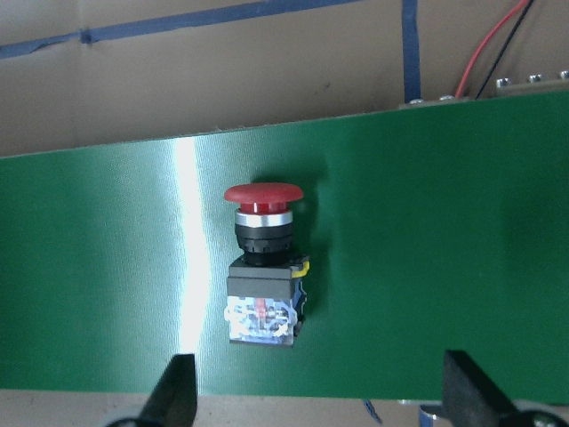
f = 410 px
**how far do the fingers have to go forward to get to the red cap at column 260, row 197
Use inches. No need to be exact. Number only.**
2

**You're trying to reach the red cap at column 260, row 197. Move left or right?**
left

